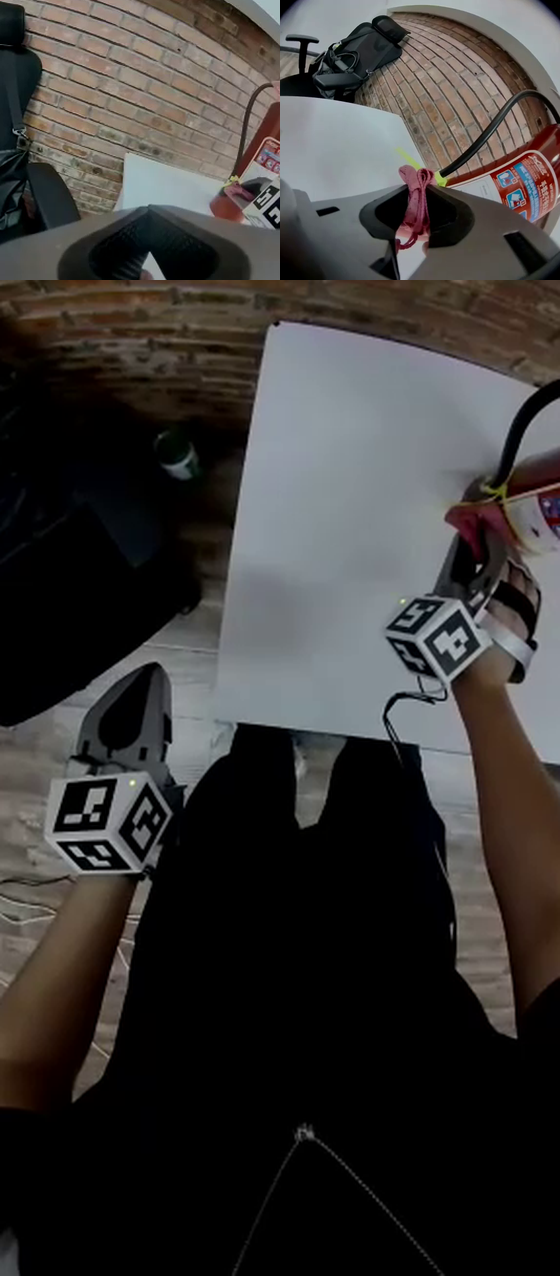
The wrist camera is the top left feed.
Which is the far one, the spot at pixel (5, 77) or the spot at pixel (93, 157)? The spot at pixel (93, 157) sits farther back.
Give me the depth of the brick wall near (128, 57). Close to 20.3 inches.
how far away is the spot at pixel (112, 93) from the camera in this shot That's 22.2 inches.
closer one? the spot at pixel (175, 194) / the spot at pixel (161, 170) The spot at pixel (175, 194) is closest.
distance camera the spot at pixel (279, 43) Depth: 17.8 inches.
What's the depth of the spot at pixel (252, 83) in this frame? It's about 22.6 inches away.
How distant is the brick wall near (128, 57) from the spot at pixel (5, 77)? It's about 17.2 inches.
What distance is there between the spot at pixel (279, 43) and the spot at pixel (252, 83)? It's about 8.4 inches.
